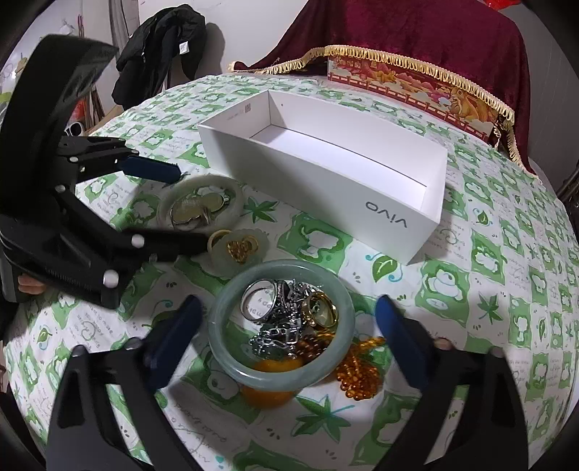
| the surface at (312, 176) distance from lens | 13 centimetres. |
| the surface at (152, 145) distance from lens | 22 centimetres. |
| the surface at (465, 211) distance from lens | 16 centimetres. |
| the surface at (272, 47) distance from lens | 63 centimetres. |
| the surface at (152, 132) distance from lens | 24 centimetres. |
